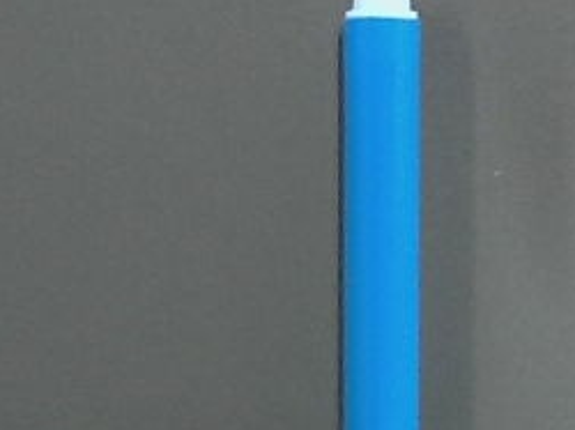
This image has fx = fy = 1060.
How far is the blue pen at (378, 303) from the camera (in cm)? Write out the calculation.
True size ≈ 1.5 cm
Edge pixels: (343, 303), (417, 303)
Size in the image = 417 - 343 = 74 px
Distance from the camera = focal length × true size / size in the image = 1060 × 1.5 / 74 = 21.5 cm
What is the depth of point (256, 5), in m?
0.231
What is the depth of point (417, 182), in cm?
22.2
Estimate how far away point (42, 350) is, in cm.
23.0
